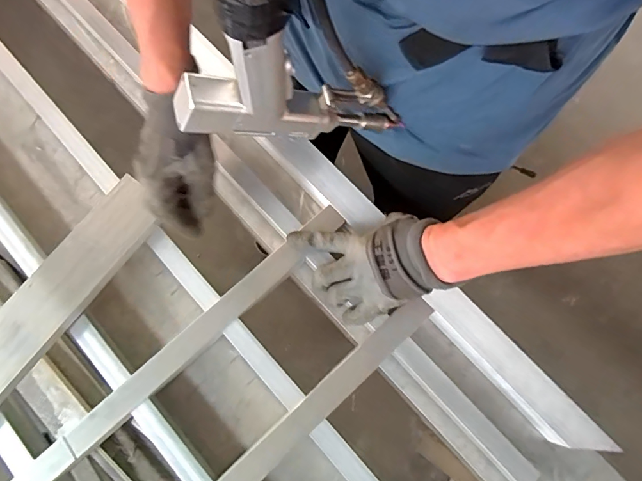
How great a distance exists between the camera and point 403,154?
498 millimetres

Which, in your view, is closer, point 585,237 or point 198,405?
point 585,237

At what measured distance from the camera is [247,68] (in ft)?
0.938

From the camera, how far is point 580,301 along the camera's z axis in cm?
132.1

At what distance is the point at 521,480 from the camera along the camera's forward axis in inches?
18.92

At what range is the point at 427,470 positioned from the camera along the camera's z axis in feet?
3.776

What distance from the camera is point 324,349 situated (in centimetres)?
121.2

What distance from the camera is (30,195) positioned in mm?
537

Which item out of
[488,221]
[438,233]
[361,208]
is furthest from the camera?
[361,208]

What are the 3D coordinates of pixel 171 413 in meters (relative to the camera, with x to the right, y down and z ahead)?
(-0.181, 0.210, 0.490)

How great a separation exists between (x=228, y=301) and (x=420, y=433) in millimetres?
866

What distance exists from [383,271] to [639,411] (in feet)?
4.114

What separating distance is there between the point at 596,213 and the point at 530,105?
162 millimetres

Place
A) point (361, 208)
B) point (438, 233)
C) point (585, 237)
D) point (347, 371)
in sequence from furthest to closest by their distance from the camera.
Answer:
1. point (361, 208)
2. point (347, 371)
3. point (438, 233)
4. point (585, 237)

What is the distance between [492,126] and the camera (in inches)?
17.37

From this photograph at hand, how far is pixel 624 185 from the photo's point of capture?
286 mm

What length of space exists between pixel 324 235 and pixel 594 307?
116.8 centimetres

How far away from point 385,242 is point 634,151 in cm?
22.8

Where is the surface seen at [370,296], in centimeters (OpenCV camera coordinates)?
(5.4, 6.4, 48.5)

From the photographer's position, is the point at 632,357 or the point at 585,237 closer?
the point at 585,237

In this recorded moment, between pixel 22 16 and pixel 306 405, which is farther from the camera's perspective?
pixel 22 16

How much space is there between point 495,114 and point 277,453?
0.420m

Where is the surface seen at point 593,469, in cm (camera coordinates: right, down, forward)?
(31.0, 26.5, 51.8)
